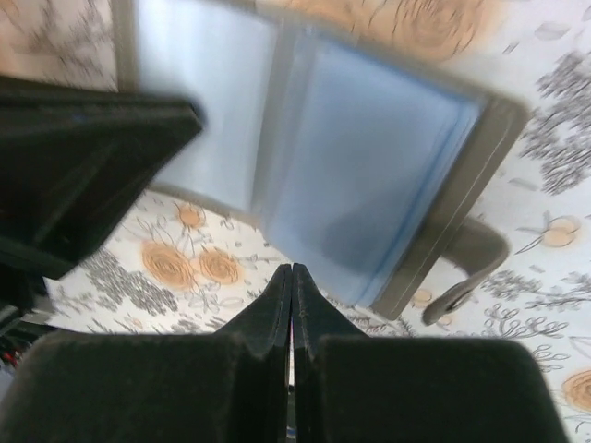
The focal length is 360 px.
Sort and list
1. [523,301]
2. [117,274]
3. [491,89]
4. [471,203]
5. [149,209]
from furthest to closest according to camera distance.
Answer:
[117,274], [149,209], [523,301], [471,203], [491,89]

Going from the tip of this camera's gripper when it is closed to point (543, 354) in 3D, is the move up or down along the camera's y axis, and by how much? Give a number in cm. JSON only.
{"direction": "down", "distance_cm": 4.7}

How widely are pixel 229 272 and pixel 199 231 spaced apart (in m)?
0.033

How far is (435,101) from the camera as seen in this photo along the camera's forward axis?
12.1 cm

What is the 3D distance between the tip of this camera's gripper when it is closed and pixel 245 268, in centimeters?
7.6

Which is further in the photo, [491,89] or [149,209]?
[149,209]

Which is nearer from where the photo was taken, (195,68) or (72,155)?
(72,155)

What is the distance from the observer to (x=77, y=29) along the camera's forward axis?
16.3cm

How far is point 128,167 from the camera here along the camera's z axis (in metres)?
0.147

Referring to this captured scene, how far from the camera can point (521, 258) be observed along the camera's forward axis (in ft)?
0.517

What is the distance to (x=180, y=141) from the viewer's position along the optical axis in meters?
0.157

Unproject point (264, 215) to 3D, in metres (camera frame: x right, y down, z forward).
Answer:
(-0.016, -0.005, 0.188)

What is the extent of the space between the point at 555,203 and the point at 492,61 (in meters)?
0.062

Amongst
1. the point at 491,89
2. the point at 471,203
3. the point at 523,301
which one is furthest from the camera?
the point at 523,301

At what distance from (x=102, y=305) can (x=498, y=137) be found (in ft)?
1.022

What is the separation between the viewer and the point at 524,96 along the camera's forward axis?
0.123 metres

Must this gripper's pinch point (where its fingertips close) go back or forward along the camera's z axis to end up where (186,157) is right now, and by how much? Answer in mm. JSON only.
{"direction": "forward", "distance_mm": 36}

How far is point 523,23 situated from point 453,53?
0.068ft

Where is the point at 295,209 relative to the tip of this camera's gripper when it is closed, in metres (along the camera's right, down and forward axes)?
(0.001, -0.027, 0.019)

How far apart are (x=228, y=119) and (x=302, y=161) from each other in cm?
4.0

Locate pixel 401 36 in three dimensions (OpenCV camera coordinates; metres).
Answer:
(0.036, -0.065, 0.124)

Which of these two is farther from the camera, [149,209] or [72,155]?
[149,209]

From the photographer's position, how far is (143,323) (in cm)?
30.0

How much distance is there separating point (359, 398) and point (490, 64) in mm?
128

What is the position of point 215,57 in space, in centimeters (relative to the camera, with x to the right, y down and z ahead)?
(-3.3, -6.9, 14.9)

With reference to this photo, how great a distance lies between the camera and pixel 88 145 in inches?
5.07

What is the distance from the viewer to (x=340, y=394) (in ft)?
0.101
